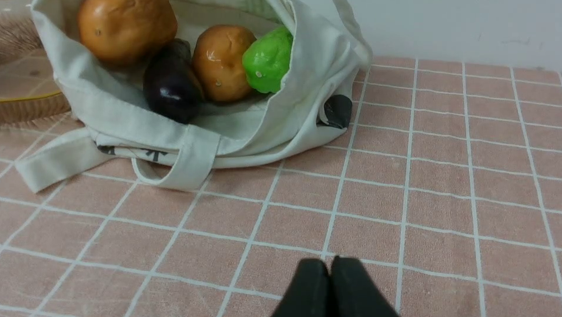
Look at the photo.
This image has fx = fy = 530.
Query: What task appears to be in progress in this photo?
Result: Packing or unpacking produce.
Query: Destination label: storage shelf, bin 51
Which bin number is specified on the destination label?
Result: The label specifies bin 51.
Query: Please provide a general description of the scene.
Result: A pale cloth bag lies on a brownish surface marked with a grid of light lines, and it holds two orange-brown rounded items, a dark glossy item and a bright green item. Part of a woven item is visible at the left edge. The dark tips of a gripper appear at the bottom of the view.
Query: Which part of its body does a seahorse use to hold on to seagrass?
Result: Its tail.
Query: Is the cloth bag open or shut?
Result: Open.
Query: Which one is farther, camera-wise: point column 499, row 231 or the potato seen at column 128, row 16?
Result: The potato seen at column 128, row 16
